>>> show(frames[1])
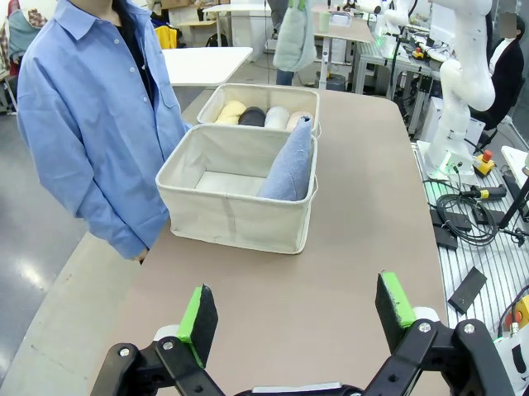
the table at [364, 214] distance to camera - 647 mm.
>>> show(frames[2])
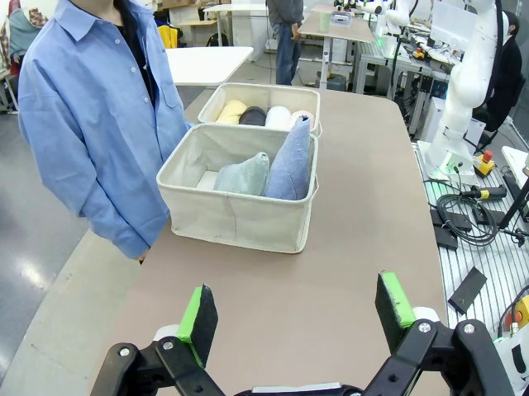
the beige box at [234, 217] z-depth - 529 mm.
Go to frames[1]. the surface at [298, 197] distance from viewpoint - 580 mm.
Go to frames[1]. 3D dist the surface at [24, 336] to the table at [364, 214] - 1830 mm.
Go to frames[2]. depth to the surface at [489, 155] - 933 mm.
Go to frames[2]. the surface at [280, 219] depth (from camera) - 510 mm.
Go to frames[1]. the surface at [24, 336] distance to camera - 1182 mm.
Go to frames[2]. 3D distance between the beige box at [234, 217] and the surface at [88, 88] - 408 mm.
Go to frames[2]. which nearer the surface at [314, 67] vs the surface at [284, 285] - The surface at [284, 285].
